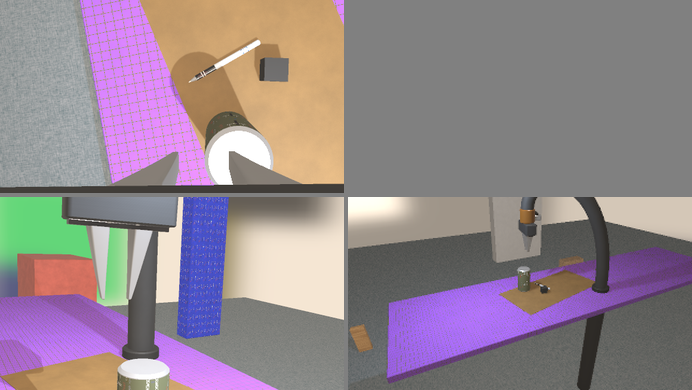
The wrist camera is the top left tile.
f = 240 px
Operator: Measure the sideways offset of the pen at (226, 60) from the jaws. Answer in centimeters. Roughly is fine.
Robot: right: 3
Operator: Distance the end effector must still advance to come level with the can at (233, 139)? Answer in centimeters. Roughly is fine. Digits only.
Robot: 8
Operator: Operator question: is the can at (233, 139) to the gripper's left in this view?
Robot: no
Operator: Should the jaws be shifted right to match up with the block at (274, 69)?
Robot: yes
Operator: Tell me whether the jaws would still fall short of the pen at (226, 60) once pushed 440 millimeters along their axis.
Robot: no
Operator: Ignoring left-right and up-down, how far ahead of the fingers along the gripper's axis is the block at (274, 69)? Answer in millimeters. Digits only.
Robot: 171
